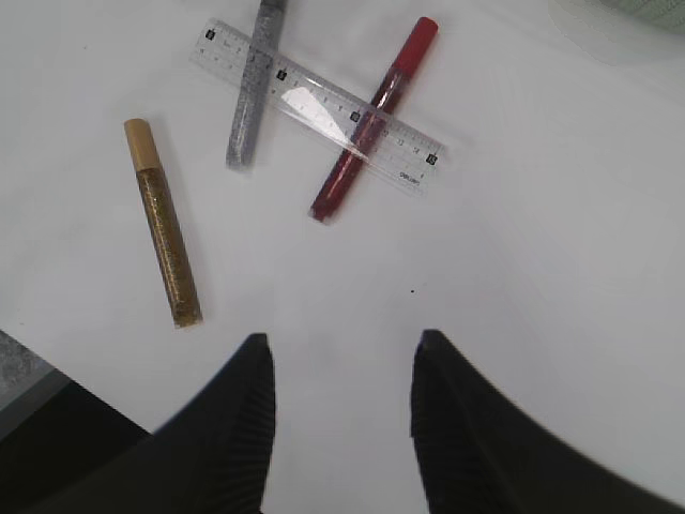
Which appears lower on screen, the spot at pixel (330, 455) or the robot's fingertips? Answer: The spot at pixel (330, 455) is lower in the picture.
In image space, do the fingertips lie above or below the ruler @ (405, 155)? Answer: In the picture, the fingertips are below the ruler @ (405, 155).
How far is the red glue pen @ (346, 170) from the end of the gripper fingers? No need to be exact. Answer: I'd put it at 19 cm.
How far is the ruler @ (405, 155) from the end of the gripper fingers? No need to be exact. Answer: I'd put it at 19 cm.
